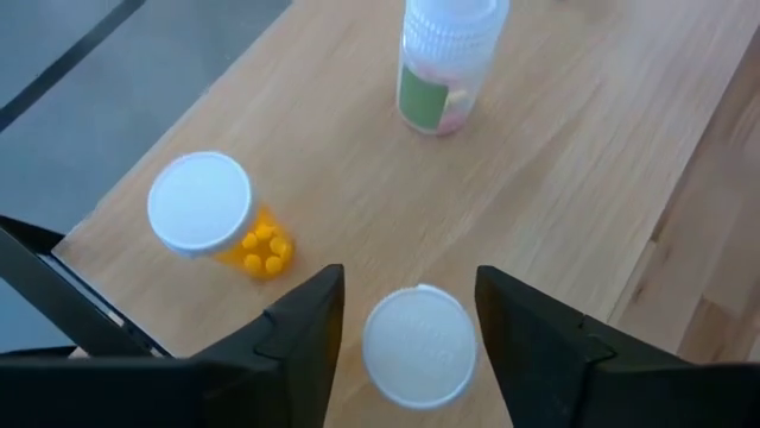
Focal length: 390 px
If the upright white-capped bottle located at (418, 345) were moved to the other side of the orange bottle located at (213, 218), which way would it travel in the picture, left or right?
Left.

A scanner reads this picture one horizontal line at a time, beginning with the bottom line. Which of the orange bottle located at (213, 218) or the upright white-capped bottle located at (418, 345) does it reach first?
The upright white-capped bottle.

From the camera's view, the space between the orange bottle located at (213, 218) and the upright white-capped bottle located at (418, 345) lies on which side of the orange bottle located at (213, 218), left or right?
Right.

